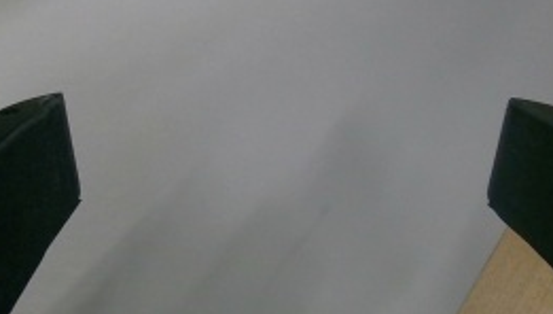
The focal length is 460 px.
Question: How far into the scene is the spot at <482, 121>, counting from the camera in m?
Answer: 0.165

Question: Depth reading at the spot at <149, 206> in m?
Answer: 0.132

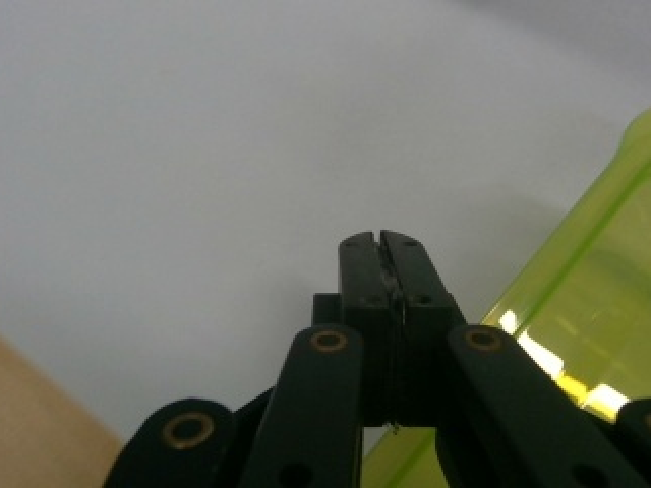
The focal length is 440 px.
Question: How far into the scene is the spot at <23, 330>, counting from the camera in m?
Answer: 0.155

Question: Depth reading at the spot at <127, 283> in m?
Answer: 0.157

